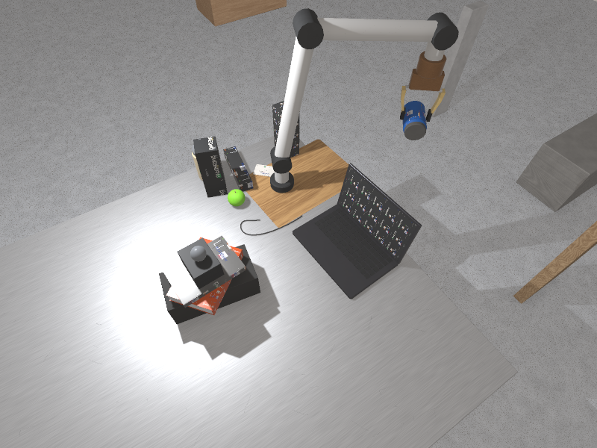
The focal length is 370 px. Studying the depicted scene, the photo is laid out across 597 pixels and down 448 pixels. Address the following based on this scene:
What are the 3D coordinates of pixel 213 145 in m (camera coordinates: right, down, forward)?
(-0.273, -0.249, 1.181)

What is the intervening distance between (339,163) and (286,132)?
357mm

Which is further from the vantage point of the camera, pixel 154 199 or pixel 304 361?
pixel 154 199

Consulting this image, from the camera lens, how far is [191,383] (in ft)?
3.173

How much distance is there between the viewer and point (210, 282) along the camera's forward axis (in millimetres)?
975

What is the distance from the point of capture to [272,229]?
1.256 metres

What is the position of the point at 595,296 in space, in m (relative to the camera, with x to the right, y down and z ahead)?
(1.569, 0.380, 1.950)

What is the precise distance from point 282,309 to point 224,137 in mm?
1854

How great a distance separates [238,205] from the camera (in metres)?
1.292

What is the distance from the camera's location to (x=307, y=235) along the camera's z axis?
1.229m

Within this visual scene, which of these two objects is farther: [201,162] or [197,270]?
[201,162]

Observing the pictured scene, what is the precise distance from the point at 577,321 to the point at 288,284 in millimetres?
1643

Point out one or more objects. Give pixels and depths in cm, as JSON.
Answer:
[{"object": "jar", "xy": [414, 121], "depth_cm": 117.9}, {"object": "ball", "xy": [198, 253], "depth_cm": 91.5}, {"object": "laptop", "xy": [359, 234], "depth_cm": 123.1}]

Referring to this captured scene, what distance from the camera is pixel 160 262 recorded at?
117.8cm

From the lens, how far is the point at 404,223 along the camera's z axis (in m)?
1.078

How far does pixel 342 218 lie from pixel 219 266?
1.622 feet

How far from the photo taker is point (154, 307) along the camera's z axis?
109.0cm
